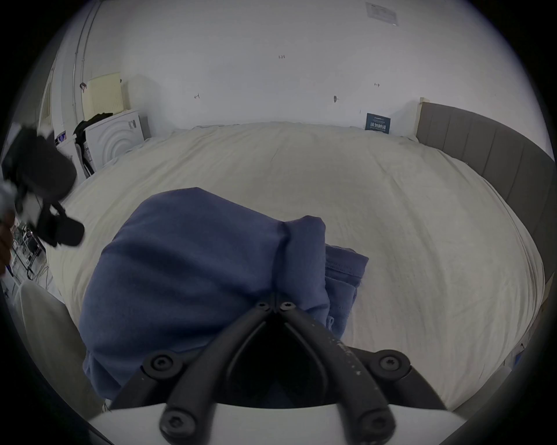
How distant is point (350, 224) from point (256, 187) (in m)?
0.138

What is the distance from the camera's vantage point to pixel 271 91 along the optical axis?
84.1cm

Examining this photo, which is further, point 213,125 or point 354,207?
point 213,125

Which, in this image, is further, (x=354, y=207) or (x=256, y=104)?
(x=256, y=104)

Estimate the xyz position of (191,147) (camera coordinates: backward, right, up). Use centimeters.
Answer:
(-44.3, -27.7, 24.1)

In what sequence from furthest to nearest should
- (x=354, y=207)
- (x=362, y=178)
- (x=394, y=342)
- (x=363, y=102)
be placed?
(x=363, y=102), (x=362, y=178), (x=354, y=207), (x=394, y=342)

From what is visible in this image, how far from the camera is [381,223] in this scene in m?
0.176

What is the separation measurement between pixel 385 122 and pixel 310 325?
1258 millimetres

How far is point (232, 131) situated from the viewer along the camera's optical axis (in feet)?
2.013

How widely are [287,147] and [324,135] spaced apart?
220 millimetres

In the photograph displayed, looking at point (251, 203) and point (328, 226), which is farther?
point (251, 203)

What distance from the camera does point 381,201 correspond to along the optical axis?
207mm

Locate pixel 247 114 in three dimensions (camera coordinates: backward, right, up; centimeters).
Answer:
(-96.3, -21.8, 74.4)

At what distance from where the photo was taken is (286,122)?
0.933 metres

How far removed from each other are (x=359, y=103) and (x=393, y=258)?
1108 millimetres

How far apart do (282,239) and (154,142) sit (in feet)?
3.722

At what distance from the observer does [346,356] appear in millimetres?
46

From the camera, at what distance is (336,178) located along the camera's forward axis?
255 millimetres

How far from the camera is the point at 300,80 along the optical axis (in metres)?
0.770

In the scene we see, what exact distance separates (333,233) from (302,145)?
0.992 feet

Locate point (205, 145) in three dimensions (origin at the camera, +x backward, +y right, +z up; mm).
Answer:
(-440, -225, 240)

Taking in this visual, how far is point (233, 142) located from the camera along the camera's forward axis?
43.9cm

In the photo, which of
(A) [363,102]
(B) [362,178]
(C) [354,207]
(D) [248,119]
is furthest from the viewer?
(D) [248,119]
